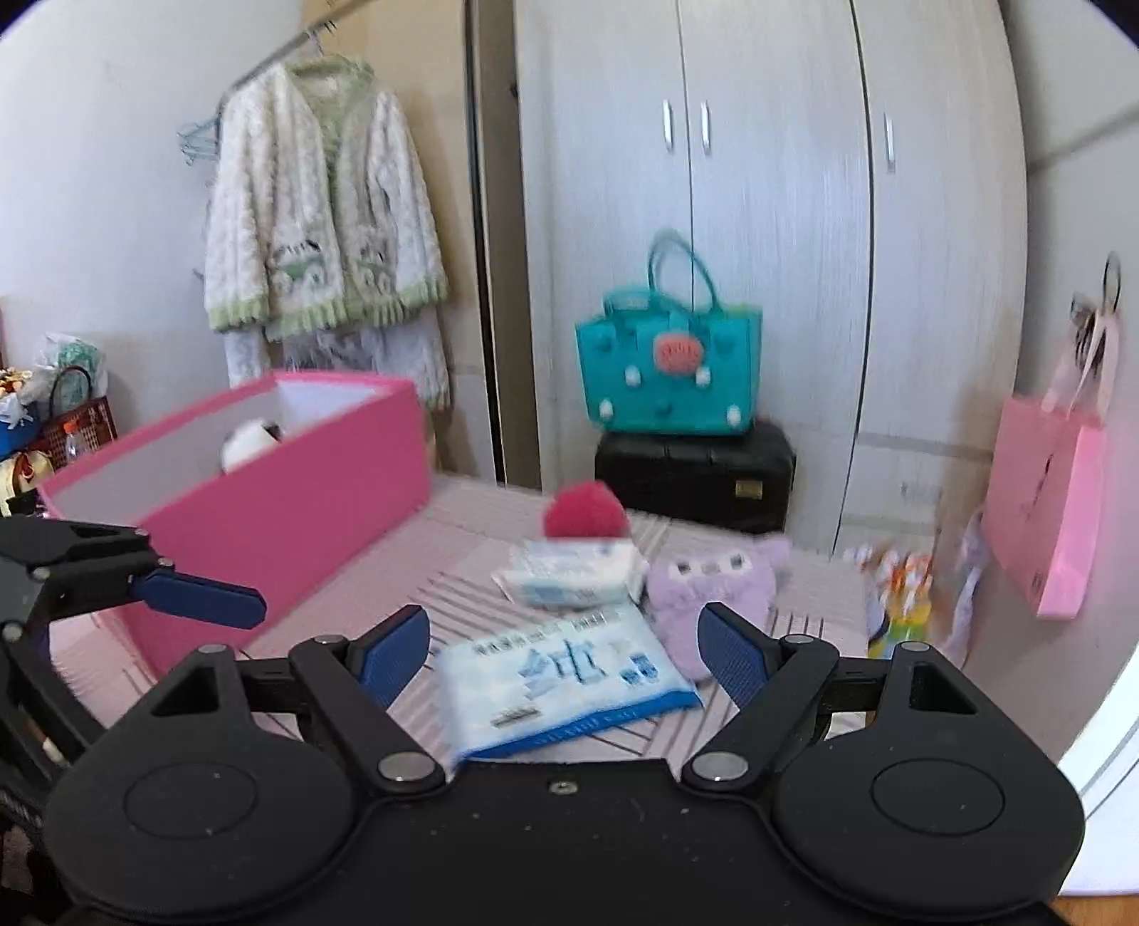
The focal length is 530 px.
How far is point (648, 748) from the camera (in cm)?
22.7
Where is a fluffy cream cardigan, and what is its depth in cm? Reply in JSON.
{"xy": [322, 226], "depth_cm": 91.5}
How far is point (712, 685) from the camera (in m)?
0.26
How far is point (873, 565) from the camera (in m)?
1.02
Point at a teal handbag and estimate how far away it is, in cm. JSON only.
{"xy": [666, 365], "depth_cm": 83.9}
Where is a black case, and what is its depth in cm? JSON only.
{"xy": [733, 484], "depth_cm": 85.7}
